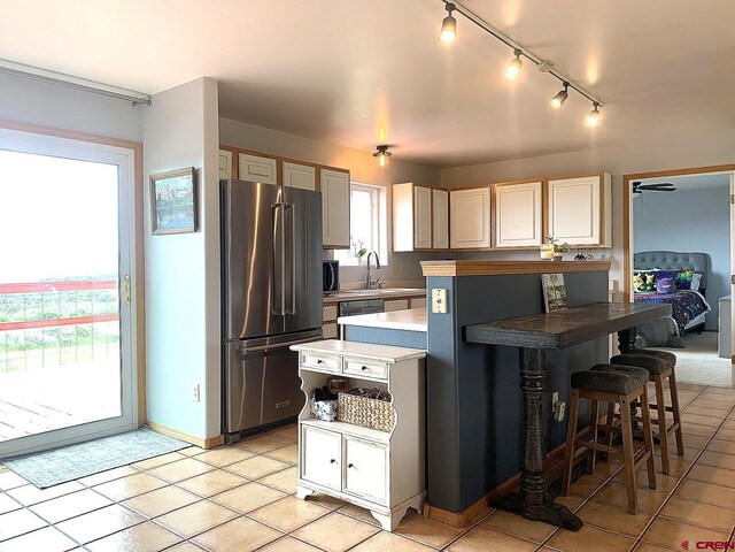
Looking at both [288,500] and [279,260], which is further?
[279,260]

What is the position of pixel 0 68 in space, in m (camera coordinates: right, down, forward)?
(-2.27, -1.28, 3.38)

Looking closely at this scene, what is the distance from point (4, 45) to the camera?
3086 millimetres

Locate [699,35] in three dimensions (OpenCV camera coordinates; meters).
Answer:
(1.85, -1.34, 3.04)

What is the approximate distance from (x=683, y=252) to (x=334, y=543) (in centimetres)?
943

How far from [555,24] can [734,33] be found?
1048mm

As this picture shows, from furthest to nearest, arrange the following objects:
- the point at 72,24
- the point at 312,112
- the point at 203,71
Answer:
1. the point at 312,112
2. the point at 203,71
3. the point at 72,24

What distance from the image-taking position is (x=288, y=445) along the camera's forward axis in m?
3.75

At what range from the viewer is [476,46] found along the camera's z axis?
3.14m

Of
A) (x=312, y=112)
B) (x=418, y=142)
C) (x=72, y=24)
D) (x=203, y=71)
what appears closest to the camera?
(x=72, y=24)

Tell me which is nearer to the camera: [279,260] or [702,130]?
[279,260]

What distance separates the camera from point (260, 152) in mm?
4875

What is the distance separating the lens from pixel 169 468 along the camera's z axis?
3.30 metres

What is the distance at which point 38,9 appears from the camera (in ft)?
8.73

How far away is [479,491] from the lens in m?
2.71

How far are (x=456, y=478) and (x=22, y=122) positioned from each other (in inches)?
135

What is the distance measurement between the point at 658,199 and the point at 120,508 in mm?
10113

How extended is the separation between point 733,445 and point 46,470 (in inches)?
173

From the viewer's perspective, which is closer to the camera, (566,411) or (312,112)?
(566,411)

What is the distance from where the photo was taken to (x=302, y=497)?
2852 millimetres

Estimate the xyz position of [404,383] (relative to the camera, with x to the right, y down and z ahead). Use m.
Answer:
(0.18, 0.51, 2.57)

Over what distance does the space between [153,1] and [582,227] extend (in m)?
4.68

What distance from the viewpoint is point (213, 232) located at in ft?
12.1
